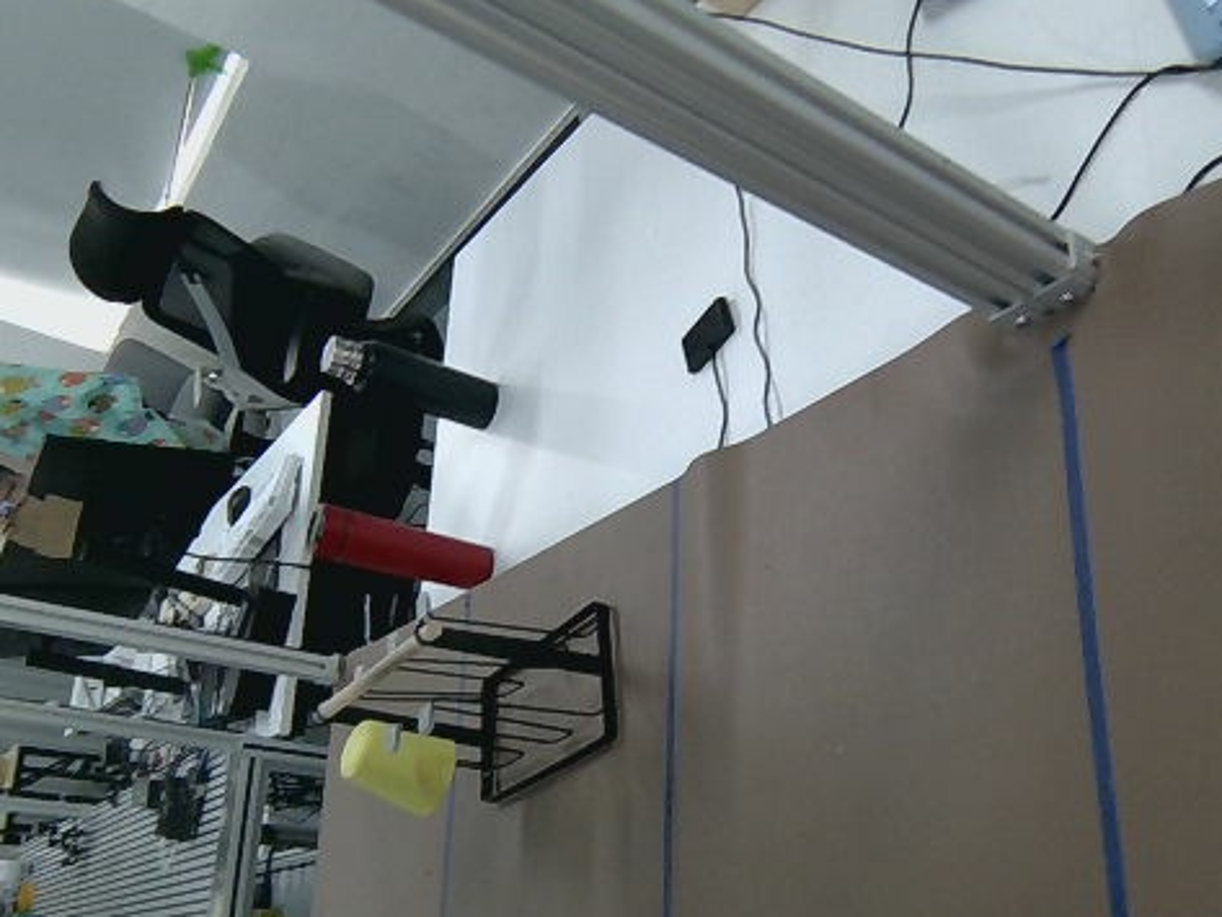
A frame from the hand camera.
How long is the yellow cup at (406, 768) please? 9.7 centimeters
